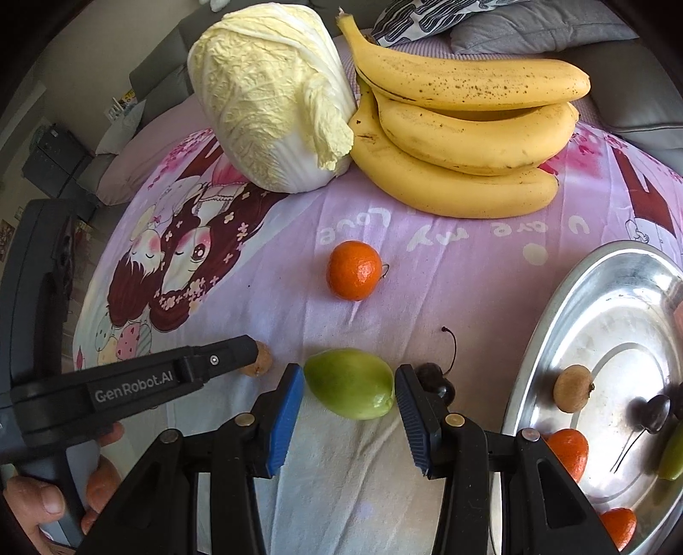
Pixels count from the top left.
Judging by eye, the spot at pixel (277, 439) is 7.2 centimeters from the camera.
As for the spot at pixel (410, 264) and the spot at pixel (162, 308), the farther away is the spot at pixel (162, 308).
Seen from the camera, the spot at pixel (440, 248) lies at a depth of 16.8 centimeters.
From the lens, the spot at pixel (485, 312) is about 14.3 centimeters away.
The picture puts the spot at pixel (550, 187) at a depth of 14.1 centimeters.
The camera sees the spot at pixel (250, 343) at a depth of 15.6 centimeters.
